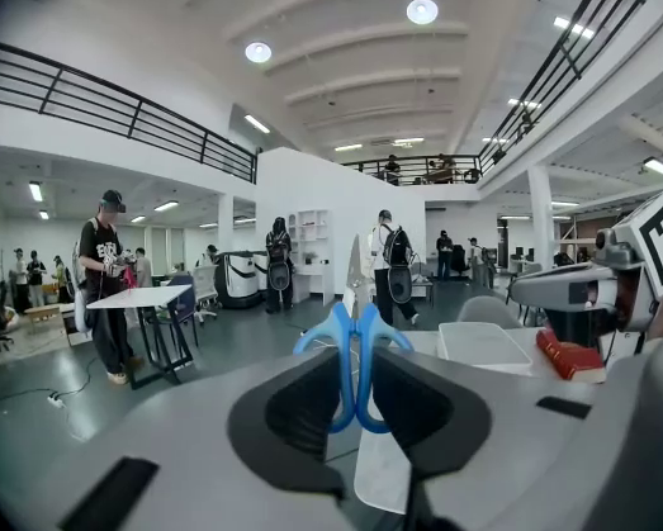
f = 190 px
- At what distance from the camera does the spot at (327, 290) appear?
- Approximately 3.71 meters.
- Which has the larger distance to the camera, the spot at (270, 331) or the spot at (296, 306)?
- My answer is the spot at (296, 306).
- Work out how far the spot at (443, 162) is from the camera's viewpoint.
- 4.17 meters.
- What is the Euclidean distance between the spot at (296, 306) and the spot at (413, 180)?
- That's roughly 4.33 meters.
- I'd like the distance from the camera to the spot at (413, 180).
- 4.60 meters or so.
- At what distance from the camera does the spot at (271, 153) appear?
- 4.08 meters.
